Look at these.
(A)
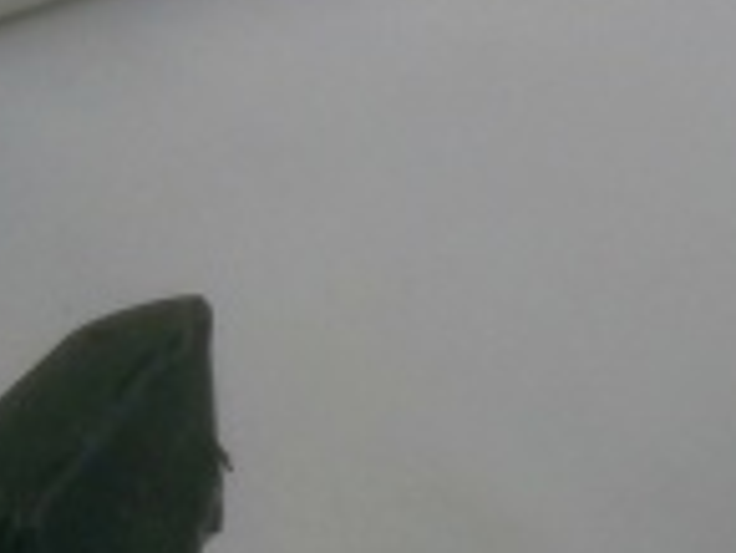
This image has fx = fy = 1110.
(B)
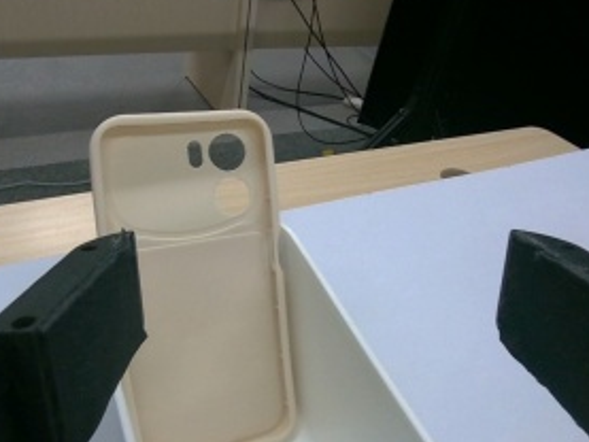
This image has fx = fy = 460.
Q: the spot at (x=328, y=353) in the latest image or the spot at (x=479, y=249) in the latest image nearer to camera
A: The spot at (x=328, y=353) in the latest image
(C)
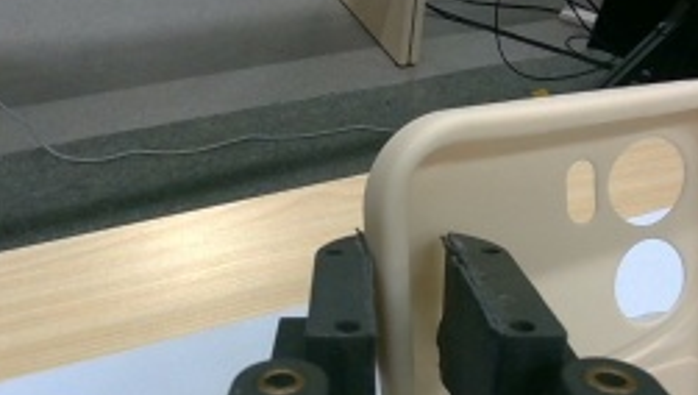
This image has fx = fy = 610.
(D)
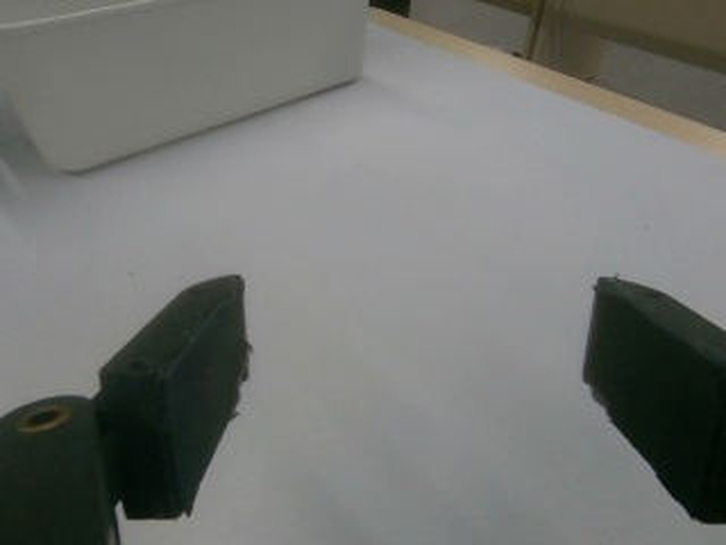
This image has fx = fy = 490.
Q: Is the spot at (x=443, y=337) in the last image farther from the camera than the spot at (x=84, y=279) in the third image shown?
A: No
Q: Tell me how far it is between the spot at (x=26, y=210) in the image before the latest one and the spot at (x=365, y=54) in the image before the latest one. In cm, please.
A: 97.3cm
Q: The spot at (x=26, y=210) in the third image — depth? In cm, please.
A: 124.9cm
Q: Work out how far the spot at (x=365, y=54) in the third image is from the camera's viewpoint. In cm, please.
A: 175.2cm
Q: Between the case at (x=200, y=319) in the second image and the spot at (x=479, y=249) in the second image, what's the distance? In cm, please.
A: 27.5cm
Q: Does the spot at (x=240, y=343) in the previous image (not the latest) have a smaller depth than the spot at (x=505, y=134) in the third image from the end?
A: Yes
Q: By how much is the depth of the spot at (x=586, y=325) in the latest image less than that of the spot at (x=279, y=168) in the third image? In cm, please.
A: 112.6cm
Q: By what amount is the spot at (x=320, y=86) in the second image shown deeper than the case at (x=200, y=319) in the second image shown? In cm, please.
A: 192.0cm
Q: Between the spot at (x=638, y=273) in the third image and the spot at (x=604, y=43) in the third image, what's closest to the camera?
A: The spot at (x=638, y=273) in the third image
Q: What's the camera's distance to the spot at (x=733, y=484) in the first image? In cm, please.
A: 21.8cm
